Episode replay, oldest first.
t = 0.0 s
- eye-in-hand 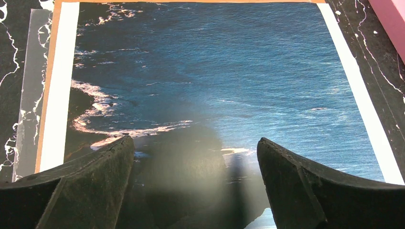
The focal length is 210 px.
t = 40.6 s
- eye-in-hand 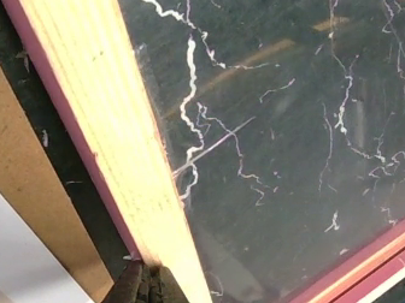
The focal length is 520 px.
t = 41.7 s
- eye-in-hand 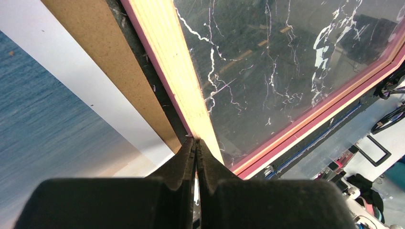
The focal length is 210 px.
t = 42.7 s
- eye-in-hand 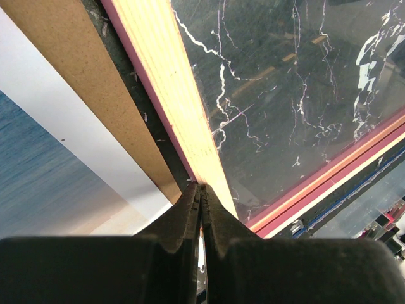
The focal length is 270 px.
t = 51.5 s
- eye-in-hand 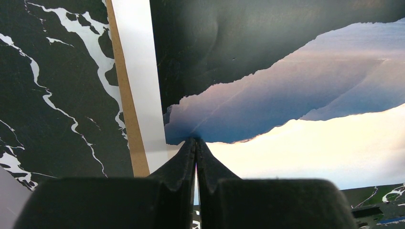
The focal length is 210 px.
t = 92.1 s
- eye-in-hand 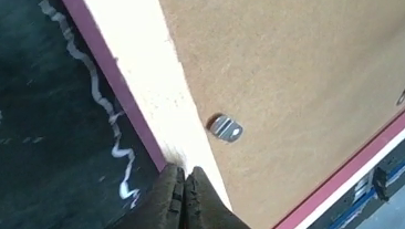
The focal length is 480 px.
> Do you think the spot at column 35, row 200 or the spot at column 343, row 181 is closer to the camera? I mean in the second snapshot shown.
the spot at column 35, row 200
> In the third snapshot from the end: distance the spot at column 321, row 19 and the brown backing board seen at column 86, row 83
approx. 122 mm
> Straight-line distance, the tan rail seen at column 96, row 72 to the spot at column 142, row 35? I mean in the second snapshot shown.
approx. 24 mm
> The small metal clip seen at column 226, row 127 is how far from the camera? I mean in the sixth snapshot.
approx. 187 mm
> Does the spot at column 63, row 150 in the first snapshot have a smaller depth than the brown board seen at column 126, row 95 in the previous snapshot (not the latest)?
no
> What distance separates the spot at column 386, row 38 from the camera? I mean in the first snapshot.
approx. 242 mm
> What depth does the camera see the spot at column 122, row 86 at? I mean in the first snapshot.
approx. 186 mm
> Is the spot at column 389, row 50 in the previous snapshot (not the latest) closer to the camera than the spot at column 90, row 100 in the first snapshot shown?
yes
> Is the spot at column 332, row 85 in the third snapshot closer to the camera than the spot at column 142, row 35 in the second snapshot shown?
no
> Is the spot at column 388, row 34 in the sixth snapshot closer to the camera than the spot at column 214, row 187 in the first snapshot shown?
no
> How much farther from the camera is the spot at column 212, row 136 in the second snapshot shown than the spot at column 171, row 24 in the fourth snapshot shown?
61 mm
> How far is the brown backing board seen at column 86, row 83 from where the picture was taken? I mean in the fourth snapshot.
approx. 95 mm
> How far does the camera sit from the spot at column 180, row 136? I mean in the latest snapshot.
approx. 163 mm
